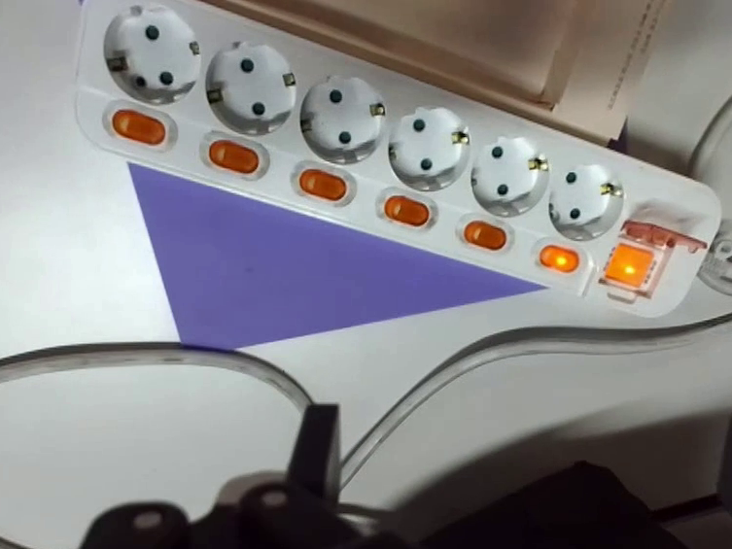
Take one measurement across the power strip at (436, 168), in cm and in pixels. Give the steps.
Real size ≈ 31.0 cm
Opposite edges: (80, 53), (704, 255)
Apparent size = √((704 − 80)² + (255 − 53)²) = 656 px
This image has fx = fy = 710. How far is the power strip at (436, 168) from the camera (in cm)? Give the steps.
Distance from the camera = focal length × real size ÷ apparent size = 710 × 31.0 ÷ 656 = 33.6 cm
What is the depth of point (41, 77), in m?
0.335
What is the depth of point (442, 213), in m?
0.349
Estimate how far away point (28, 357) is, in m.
0.384
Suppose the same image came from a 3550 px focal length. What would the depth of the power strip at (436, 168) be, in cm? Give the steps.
Distance from the camera = focal length × real size ÷ apparent size = 3550 × 31.0 ÷ 656 = 167.8 cm
